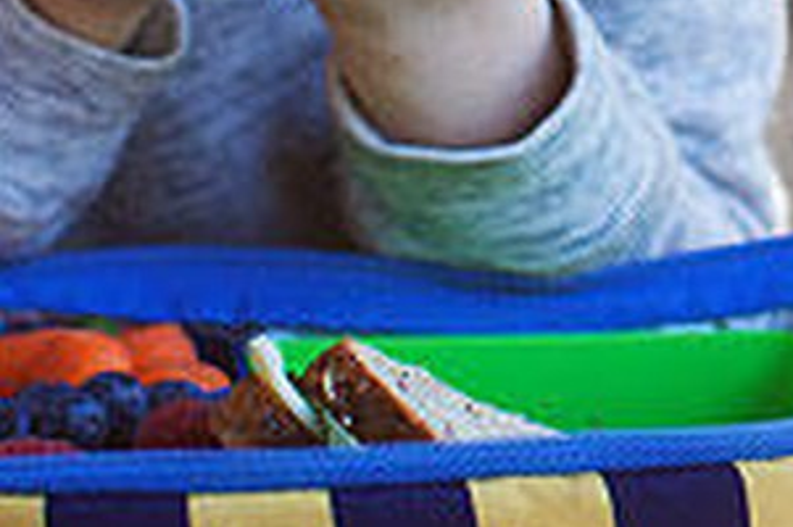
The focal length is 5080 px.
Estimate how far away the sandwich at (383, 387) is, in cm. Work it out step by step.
Edge pixels: (216, 435), (549, 428)
Physical span ≈ 5.9 cm
Span in the image = √((549 - 216)² + (435 - 428)²) = 333 px
Distance = focal length · physical span / span in the image = 5080 · 5.9 / 333 = 90.0 cm
